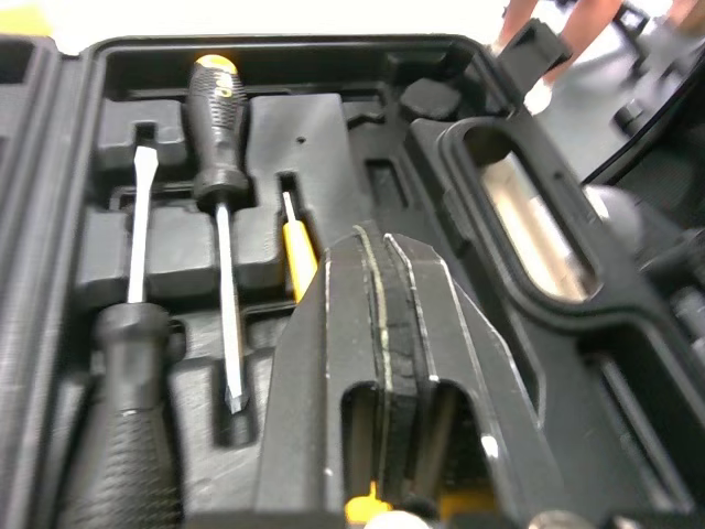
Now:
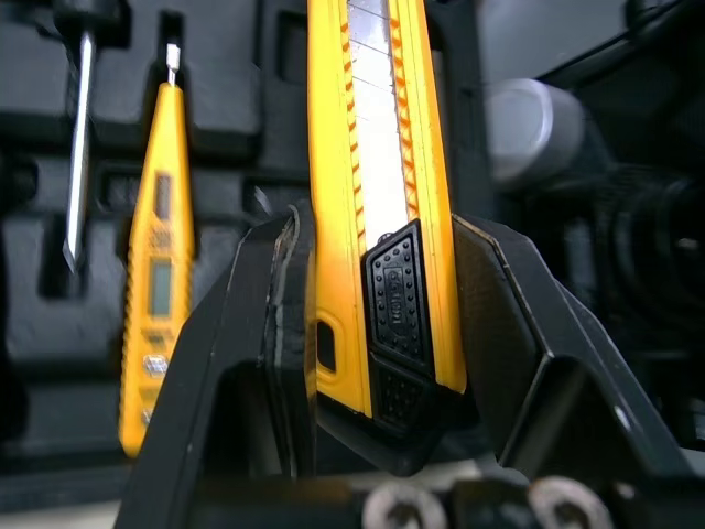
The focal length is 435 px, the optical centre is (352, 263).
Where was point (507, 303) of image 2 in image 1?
on the gripper
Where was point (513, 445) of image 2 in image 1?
on the gripper
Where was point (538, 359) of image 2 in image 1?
on the gripper
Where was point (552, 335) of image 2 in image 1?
on the gripper
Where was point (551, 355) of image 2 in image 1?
on the gripper
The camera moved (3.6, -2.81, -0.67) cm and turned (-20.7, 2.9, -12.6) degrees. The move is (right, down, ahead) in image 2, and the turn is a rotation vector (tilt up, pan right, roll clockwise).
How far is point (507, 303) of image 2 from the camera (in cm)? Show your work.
In image 1: it moves with the camera, so can't triangulate
Depth by eye ≈ 6.8 cm
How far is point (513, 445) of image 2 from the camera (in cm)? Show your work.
In image 1: it moves with the camera, so can't triangulate
Depth by eye ≈ 6.7 cm
